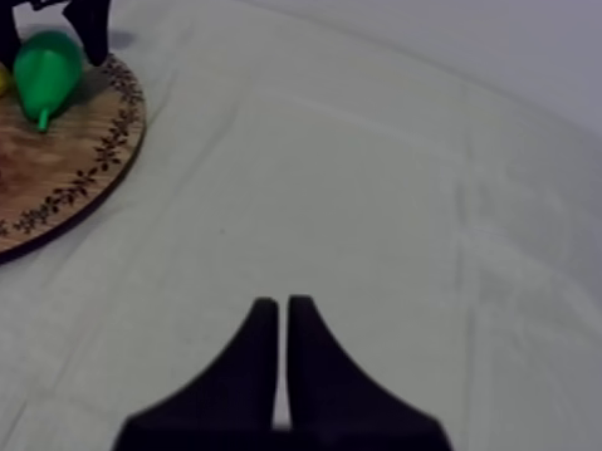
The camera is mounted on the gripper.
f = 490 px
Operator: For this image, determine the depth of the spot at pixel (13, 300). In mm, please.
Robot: It's about 267 millimetres away.
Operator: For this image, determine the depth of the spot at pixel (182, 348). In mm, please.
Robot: It's about 276 millimetres away.
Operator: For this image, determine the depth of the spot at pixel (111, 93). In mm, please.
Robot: It's about 414 millimetres away.
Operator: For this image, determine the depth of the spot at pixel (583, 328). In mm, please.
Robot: It's about 352 millimetres away.
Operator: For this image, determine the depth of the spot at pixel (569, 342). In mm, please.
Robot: It's about 338 millimetres away.
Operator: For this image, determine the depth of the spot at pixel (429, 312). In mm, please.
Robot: It's about 333 millimetres away.
